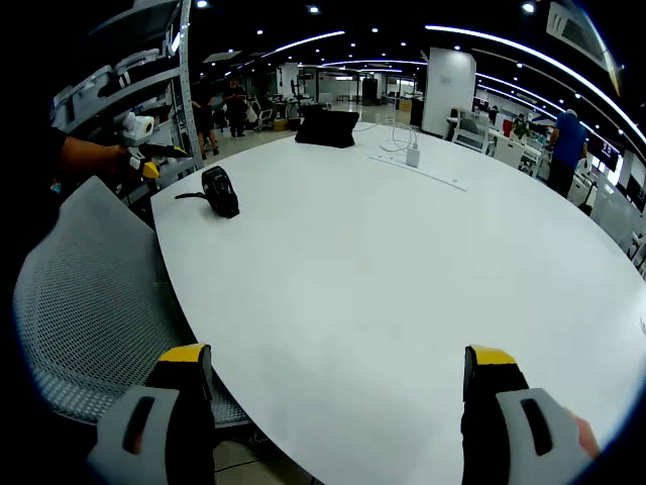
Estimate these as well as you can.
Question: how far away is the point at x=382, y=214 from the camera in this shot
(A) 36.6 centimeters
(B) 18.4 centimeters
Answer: (A)

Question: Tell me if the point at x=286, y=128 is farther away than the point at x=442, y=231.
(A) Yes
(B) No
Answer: (A)

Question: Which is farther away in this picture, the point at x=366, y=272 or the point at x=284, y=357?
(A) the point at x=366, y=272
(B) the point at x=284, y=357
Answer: (A)

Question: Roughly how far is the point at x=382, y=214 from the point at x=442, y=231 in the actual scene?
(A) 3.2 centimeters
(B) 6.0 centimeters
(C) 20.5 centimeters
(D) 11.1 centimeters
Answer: (D)

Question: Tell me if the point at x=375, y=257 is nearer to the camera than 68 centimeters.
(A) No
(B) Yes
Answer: (B)

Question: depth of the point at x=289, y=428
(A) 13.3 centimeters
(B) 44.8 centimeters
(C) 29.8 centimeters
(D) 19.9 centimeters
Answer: (A)

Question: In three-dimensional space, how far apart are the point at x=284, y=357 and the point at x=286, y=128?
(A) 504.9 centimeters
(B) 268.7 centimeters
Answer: (A)

